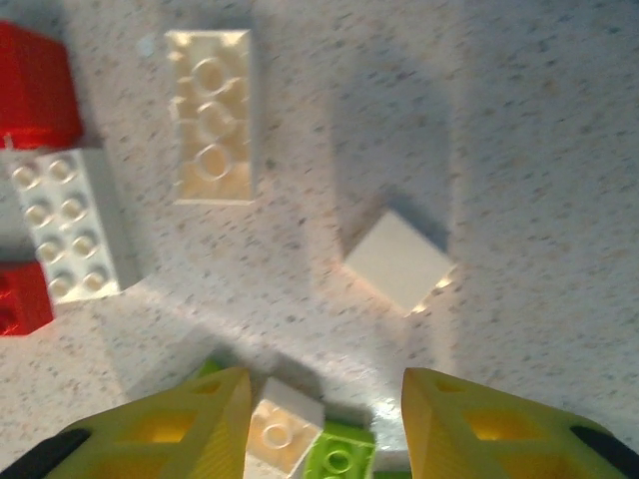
Query: For this image, is the camera closer to point (177, 129) or not, when compared with the small white brick at (285, 433)? Write 1 for yes and 0 for no.
Result: 1
Query: camera to the white square brick at (399, 261) distance pls
Answer in cm. Answer in a sentence.
Result: From the viewpoint of this photo, the white square brick at (399, 261) is 16.7 cm away.
Query: In three-dimensional space, how far apart are the white square brick at (399, 261) and the small white brick at (285, 433)? Answer in cm. Answer in a sentence.
Result: The 3D distance between the white square brick at (399, 261) and the small white brick at (285, 433) comes to 9.6 cm.
